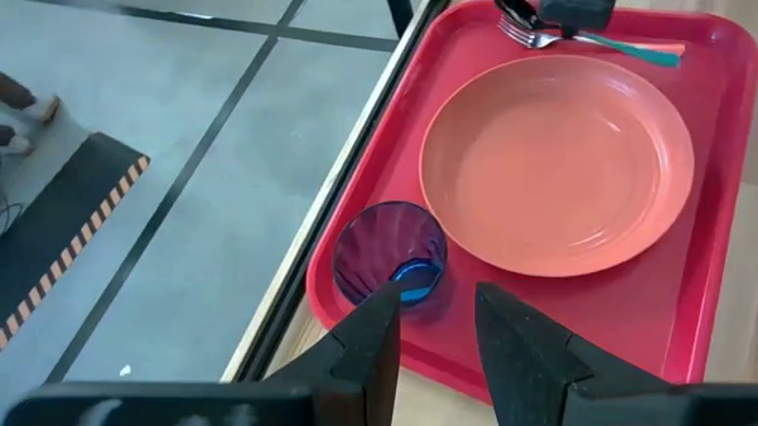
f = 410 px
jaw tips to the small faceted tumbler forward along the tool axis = 10.0 inches
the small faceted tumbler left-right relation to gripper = Left
